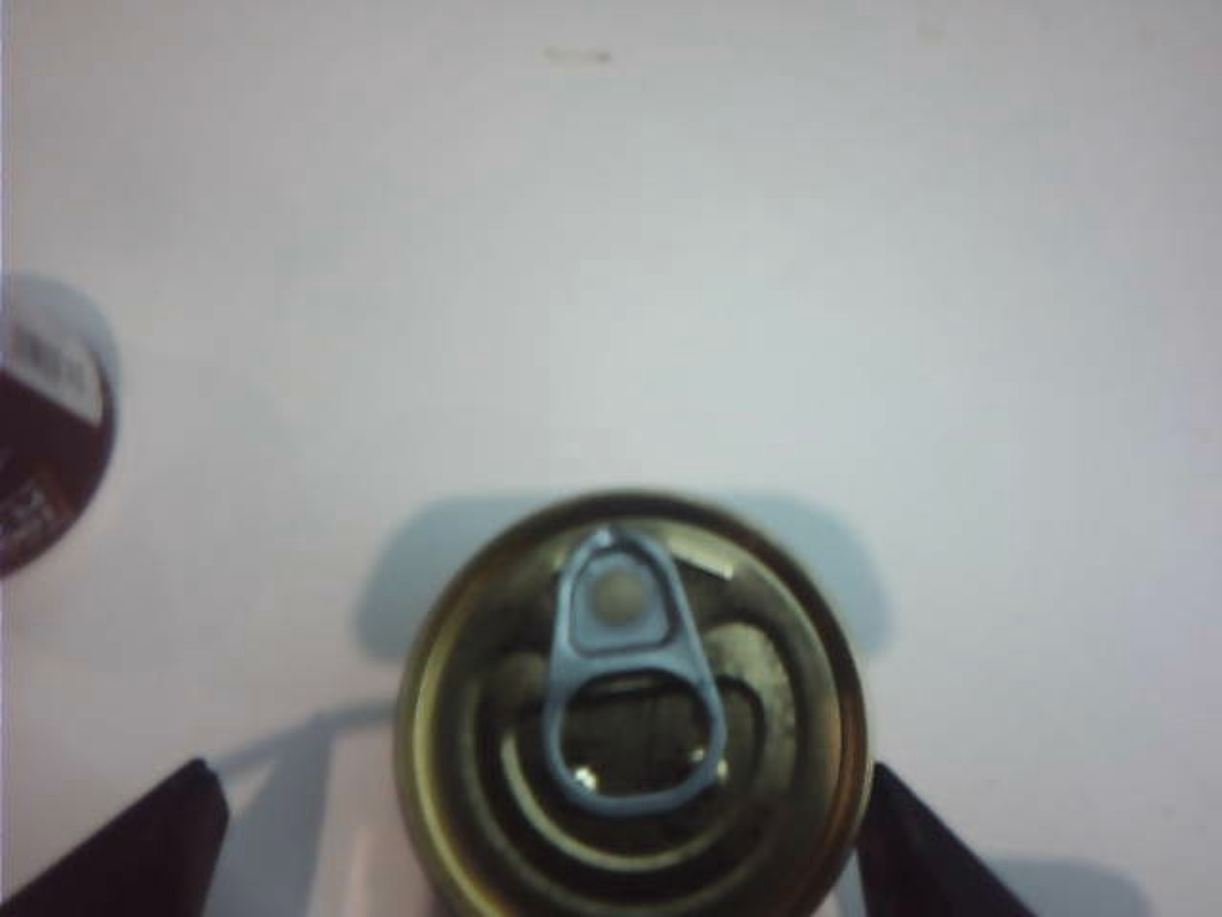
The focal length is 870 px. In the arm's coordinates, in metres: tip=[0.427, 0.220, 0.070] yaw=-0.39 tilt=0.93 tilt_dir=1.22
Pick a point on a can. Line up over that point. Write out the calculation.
Can: at (631, 721)
Spot straight below the gripper: (545, 794)
Offset right in the image: about 0.010 m
Offset up in the image: about 0.008 m
Image right, in the arm's axes = (cos(yaw), sin(yaw)) = (cos(-0.39), sin(-0.39)) = (0.925, -0.380)
Image up, in the arm's axes = (-sin(yaw), cos(yaw)) = (0.380, 0.925)
Move = offset right * image right + offset up * image up = 0.010 * (0.925, -0.380) + 0.008 * (0.380, 0.925) = (0.012, 0.004) m
Target = tip + move = (0.427, 0.220) + (0.012, 0.004) = (0.439, 0.224) m
Distance to move = sqrt(0.012^2 + 0.004^2) = 0.013 m
Lined up before moving (within 0.02 m)? 0.013 < 0.02, so yes
